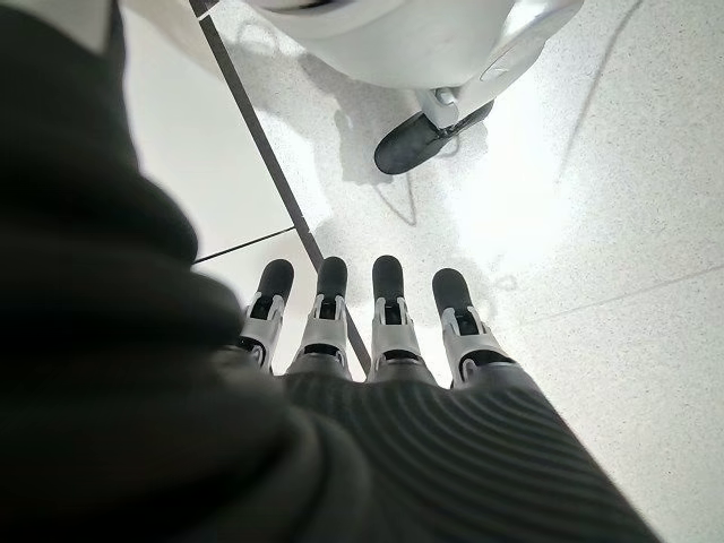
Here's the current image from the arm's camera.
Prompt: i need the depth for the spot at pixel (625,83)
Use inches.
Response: 17.0

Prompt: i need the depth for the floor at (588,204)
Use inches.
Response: 19.0

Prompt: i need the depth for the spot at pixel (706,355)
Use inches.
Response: 18.8

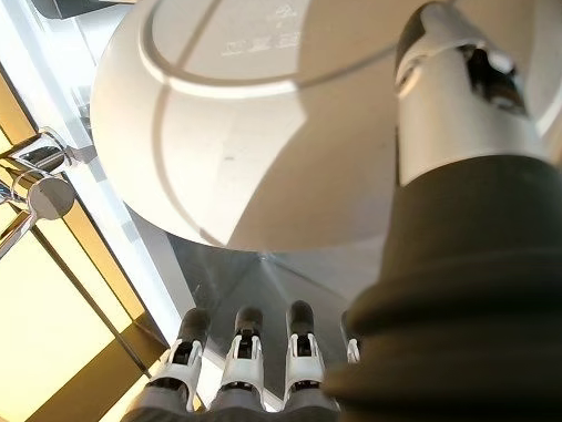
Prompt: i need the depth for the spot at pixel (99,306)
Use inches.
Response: 22.7

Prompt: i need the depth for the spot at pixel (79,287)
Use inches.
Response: 20.9

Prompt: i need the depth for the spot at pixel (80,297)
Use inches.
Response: 21.2

